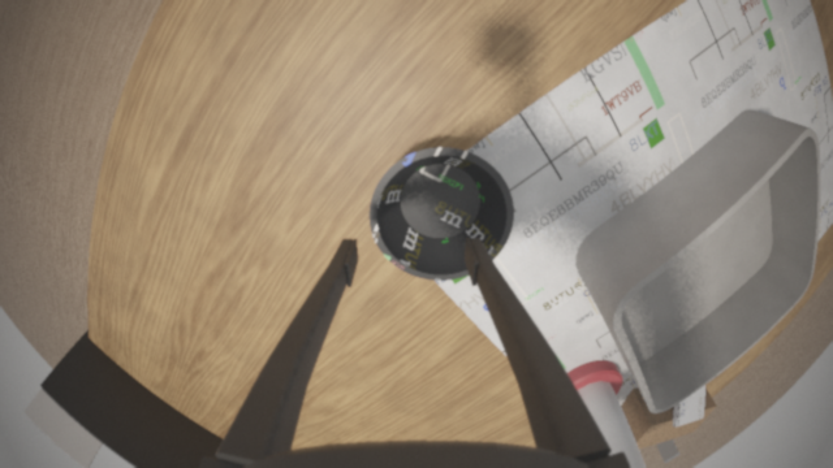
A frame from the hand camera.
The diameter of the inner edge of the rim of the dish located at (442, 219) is 8.6 cm.
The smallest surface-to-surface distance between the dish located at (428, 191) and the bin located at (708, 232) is 8.0 cm.
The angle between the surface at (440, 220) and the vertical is 90 deg.
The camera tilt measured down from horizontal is 63 deg.
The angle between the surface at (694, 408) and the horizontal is 45 deg.
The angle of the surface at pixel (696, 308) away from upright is 90 deg.
